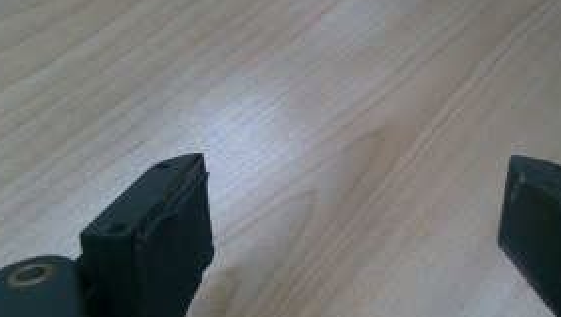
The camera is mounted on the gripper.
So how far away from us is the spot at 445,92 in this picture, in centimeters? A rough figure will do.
Roughly 19 centimeters.
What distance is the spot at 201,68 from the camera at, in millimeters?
Roughly 174 millimeters.
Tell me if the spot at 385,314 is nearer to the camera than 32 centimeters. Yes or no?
Yes.
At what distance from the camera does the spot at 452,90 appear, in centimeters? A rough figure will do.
Roughly 19 centimeters.
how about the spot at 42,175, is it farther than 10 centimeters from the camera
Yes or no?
Yes.
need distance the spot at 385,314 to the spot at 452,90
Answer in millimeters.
Roughly 104 millimeters.
